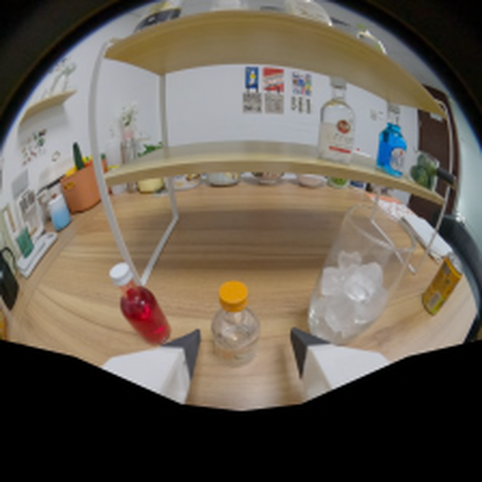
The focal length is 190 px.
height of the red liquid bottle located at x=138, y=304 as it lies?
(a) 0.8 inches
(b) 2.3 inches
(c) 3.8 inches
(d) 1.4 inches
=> c
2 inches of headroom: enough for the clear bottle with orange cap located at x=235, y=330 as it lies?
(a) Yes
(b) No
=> b
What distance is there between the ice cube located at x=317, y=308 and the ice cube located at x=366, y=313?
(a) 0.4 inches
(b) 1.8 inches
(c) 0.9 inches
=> b
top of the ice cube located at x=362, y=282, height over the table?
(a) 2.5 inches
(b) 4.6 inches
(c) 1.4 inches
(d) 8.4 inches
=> b
